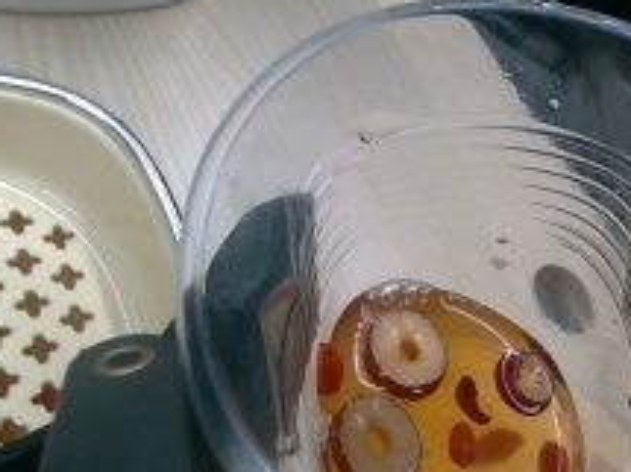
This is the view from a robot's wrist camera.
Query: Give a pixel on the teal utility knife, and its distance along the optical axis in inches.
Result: I can't answer that: there isn't a teal utility knife in the photo.
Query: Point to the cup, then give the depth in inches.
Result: (515, 274), 6.0 in
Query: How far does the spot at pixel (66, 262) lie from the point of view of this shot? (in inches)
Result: 7.3 in.
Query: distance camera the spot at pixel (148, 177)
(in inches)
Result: 7.0 in.
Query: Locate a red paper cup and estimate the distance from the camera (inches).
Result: I can't find the red paper cup in this picture.
